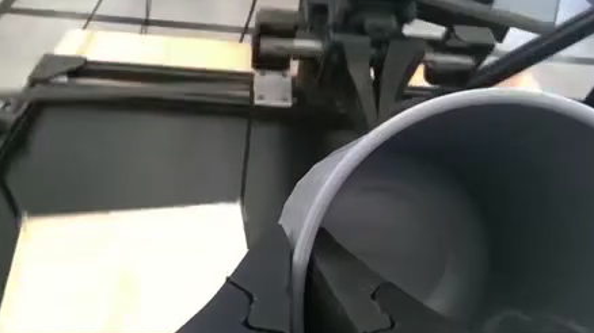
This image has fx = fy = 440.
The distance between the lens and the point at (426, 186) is 14.6 centimetres.
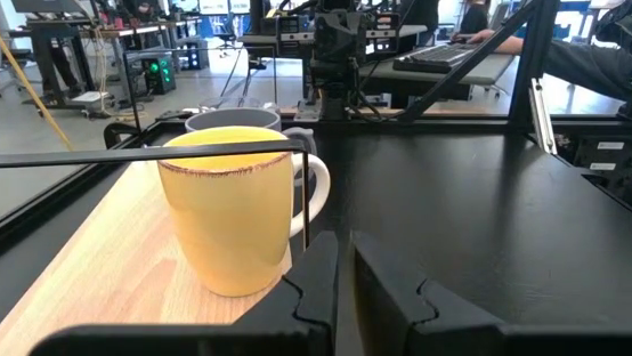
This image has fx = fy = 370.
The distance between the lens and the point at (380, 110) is 81.3 centimetres.
